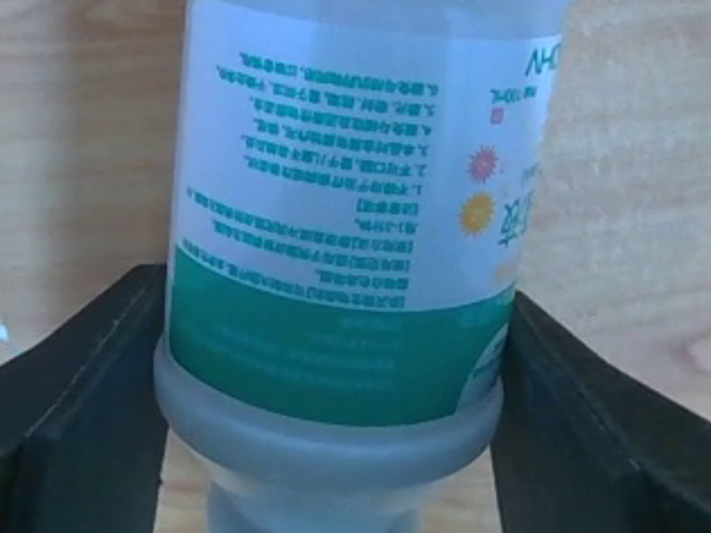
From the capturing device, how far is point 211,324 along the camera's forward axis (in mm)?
112

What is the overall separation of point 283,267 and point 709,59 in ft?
0.256

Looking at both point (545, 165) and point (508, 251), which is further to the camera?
point (545, 165)

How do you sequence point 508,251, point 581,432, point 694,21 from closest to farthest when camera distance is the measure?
point 581,432 < point 508,251 < point 694,21

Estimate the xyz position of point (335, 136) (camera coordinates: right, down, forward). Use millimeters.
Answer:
(-2, -13, 97)

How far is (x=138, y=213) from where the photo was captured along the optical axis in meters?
0.147

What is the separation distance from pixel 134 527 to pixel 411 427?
0.035 m

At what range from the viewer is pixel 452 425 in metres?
0.114

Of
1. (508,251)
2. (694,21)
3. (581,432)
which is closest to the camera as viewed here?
(581,432)

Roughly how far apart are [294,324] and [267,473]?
18 millimetres

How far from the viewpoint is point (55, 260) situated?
14.9 centimetres

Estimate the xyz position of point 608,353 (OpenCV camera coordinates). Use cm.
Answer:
(4.1, 1.4, 16.2)

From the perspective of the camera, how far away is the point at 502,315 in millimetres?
121

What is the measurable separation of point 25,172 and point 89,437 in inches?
2.45

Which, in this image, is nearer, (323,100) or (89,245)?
(323,100)

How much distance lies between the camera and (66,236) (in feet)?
0.483

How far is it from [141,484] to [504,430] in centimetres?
4.5

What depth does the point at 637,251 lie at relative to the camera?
155 millimetres

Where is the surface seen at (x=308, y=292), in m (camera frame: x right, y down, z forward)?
(-0.005, 0.003, 0.105)

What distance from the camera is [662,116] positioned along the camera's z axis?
0.146 meters

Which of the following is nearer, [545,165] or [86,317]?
[86,317]

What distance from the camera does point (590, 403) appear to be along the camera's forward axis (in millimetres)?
97
